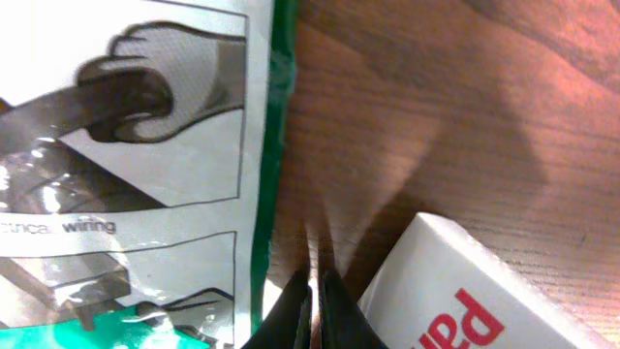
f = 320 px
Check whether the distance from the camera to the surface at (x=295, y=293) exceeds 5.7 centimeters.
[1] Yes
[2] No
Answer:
[1] Yes
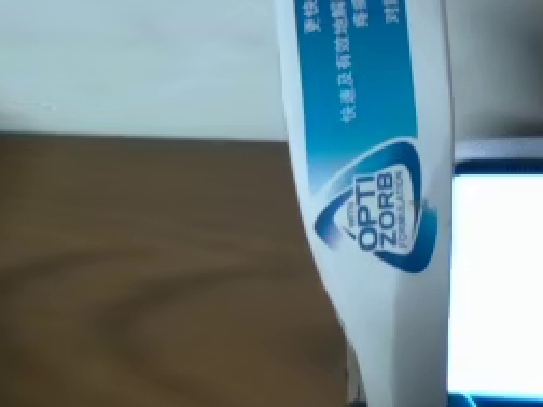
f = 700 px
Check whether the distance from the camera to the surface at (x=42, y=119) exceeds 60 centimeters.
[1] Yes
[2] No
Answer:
[2] No
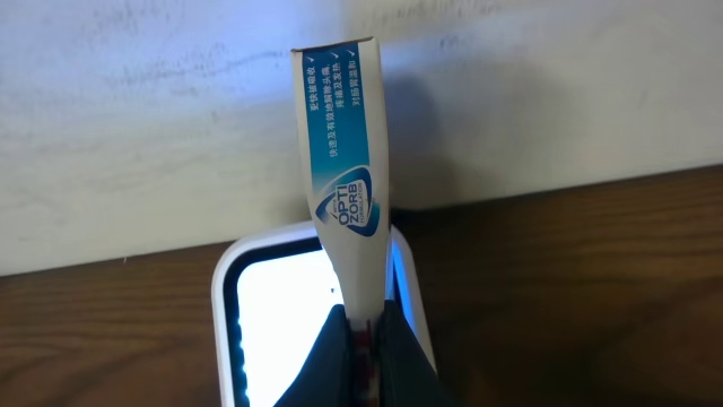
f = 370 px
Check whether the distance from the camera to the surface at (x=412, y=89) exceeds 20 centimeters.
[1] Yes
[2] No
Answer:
[2] No
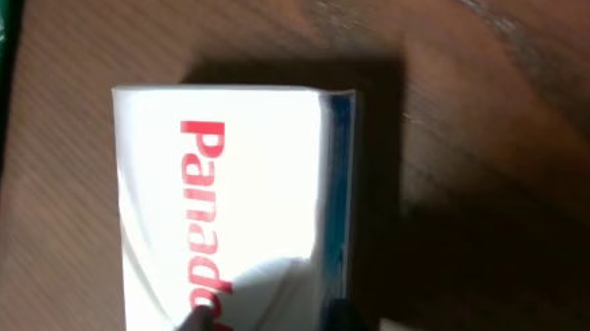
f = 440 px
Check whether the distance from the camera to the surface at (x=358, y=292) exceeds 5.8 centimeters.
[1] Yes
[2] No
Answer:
[1] Yes
